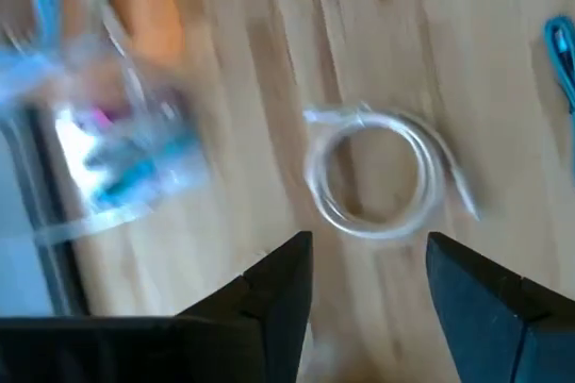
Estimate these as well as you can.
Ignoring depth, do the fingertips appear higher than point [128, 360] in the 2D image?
yes

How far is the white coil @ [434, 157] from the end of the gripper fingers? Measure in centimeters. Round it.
25

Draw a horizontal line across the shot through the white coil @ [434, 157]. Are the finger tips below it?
yes

